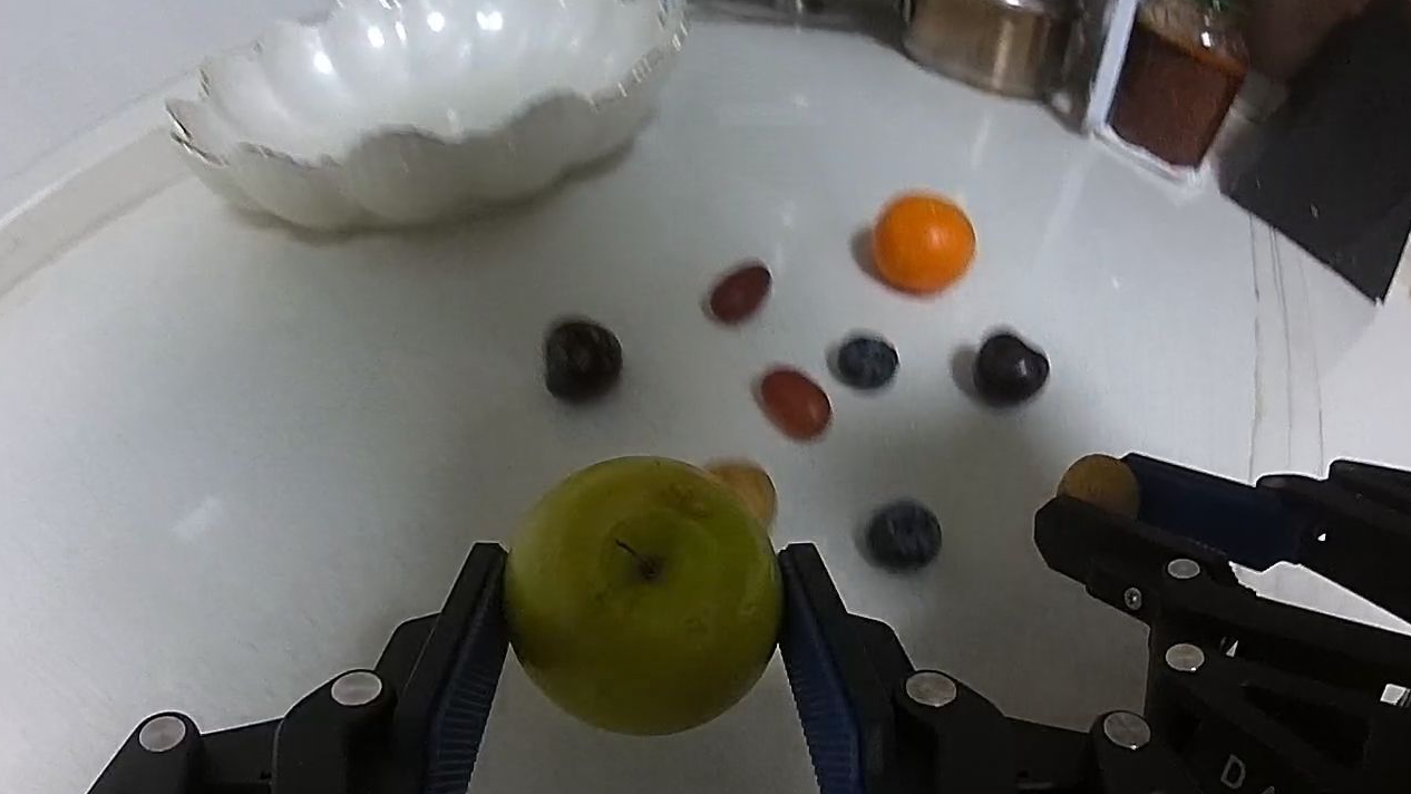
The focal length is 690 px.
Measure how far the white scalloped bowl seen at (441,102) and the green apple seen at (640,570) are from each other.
0.384m
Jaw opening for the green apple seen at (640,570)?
0.043m
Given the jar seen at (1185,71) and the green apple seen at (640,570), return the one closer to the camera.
the green apple
